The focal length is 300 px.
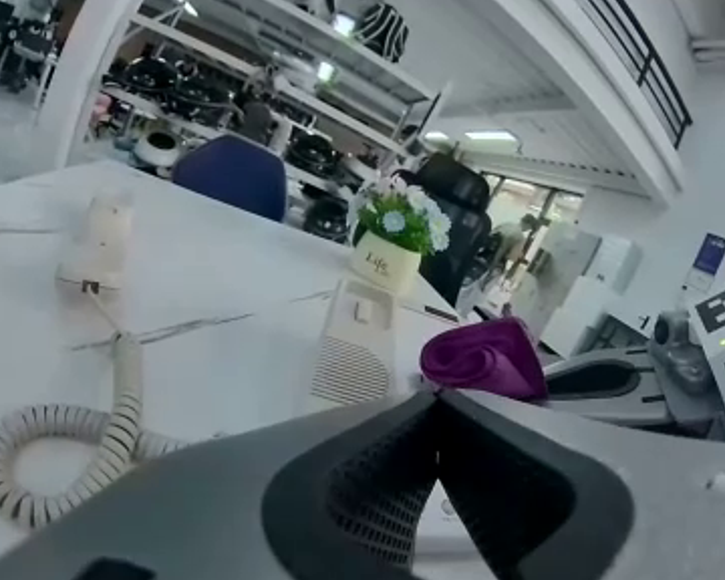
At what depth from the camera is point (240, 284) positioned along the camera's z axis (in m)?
0.35

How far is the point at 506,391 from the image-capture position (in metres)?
0.18

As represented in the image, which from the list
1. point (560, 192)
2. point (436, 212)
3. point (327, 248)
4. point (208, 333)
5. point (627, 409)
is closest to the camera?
point (627, 409)

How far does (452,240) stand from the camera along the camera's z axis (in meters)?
1.25

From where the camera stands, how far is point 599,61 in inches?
58.44

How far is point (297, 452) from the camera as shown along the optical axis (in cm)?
7.6

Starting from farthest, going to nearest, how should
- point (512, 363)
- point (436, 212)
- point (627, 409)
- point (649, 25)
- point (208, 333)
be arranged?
1. point (649, 25)
2. point (436, 212)
3. point (208, 333)
4. point (512, 363)
5. point (627, 409)

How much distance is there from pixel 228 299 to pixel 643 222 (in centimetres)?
432.0

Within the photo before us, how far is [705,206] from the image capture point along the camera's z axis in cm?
194.8

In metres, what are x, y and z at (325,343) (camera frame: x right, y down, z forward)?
(-0.027, 0.038, 0.225)

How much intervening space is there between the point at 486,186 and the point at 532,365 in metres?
1.23

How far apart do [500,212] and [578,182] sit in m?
1.57

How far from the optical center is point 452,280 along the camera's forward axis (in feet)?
4.28

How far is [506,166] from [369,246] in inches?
202.95

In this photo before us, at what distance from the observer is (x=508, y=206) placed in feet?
15.81

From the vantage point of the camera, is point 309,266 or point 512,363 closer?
point 512,363

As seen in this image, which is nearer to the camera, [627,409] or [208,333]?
[627,409]

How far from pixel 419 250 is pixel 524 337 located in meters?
0.34

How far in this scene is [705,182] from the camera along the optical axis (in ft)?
6.33

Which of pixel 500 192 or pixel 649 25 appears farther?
pixel 500 192

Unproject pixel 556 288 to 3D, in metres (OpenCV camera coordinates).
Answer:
(2.483, 0.058, 3.429)

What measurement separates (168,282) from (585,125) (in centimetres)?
389.7

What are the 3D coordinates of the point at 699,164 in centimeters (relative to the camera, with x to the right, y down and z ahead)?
(389.0, -134.8, 197.9)
